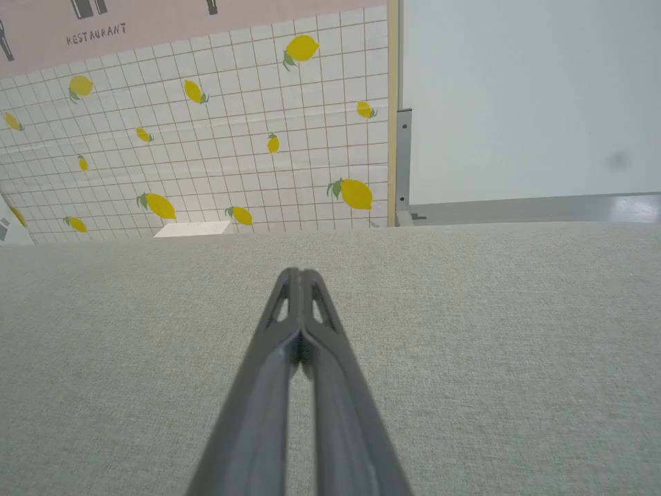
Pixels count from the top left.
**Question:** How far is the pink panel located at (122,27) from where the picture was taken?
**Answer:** ~0.729 m.

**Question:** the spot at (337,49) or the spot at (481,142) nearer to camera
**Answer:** The spot at (337,49).

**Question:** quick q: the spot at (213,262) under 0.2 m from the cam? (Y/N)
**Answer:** N.

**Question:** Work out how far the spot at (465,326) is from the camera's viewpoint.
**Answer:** ~0.270 m.

